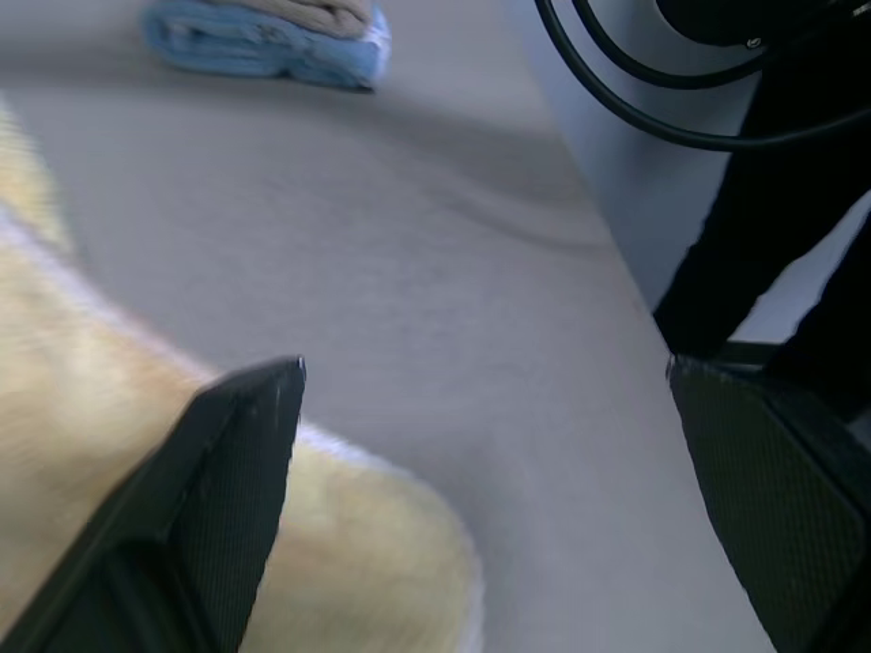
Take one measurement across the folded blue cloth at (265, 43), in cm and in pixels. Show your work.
Physical size ≈ 16.3 cm
Opposite edges: (146, 38), (390, 49)
Size in pixels = √((390 - 146)² + (49 - 38)²) = 244 px
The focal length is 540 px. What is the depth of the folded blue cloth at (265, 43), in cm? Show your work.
Depth = focal length × physical size / size in pixels = 540 × 16.3 / 244 = 36.1 cm
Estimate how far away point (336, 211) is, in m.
0.262
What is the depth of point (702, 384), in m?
0.091
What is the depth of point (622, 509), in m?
0.171
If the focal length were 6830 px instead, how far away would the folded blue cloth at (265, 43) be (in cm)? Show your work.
Depth = focal length × physical size / size in pixels = 6830 × 16.3 / 244 = 456.3 cm
